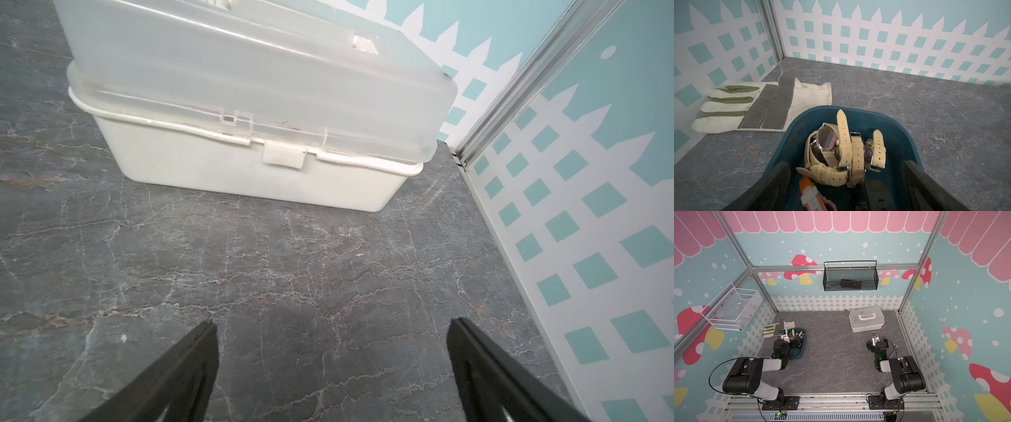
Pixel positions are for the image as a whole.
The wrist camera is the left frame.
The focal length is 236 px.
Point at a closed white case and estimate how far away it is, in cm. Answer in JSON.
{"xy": [255, 172], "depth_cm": 21.0}
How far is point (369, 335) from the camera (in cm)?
18.4
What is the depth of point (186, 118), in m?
0.17
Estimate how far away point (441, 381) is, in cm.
18.0
